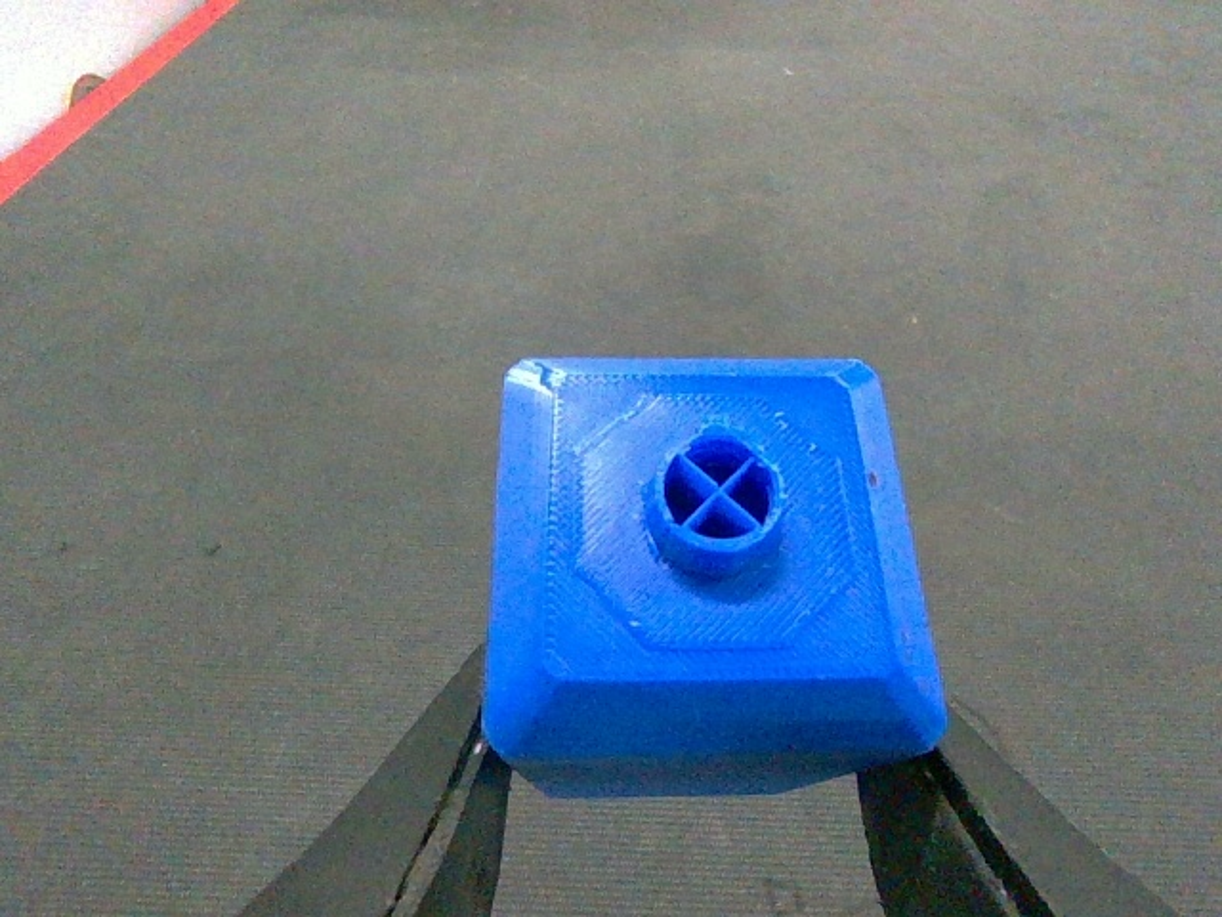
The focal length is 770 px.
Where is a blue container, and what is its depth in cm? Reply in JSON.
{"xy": [711, 629], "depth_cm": 7.1}
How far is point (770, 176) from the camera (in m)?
0.598
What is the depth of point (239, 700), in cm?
30.0
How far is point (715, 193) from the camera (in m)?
0.578
